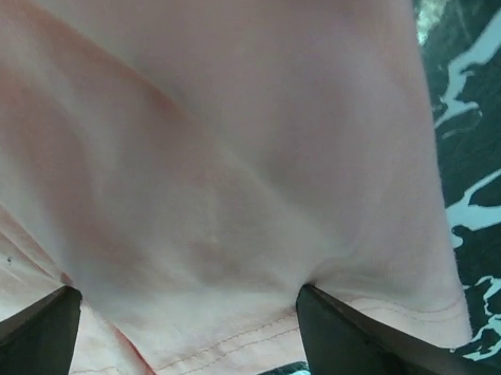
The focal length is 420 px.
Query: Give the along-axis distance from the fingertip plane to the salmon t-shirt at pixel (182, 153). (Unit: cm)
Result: Still 0.5 cm.
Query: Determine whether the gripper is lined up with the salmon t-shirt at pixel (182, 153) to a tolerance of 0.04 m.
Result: no
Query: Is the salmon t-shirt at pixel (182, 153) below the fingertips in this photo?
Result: No.
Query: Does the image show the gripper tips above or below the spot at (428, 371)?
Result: In the image, the gripper tips are above the spot at (428, 371).
